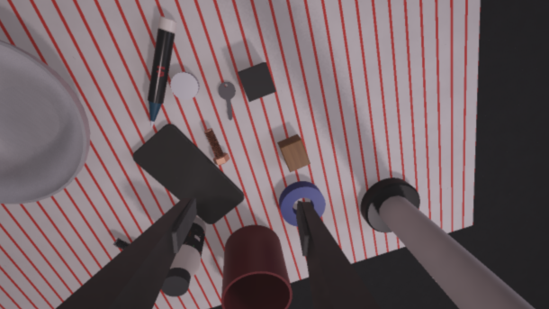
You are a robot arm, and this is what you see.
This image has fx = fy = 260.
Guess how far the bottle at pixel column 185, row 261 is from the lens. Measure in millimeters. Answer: Roughly 304mm.
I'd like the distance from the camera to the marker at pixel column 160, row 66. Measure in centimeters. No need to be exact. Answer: Its depth is about 29cm.
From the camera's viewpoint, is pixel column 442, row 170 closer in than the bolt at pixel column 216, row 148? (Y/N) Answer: N
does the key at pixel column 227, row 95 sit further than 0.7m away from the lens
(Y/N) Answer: N
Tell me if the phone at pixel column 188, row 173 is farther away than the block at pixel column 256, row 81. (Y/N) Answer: Y
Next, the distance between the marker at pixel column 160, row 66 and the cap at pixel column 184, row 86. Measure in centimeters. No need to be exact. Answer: approx 3cm
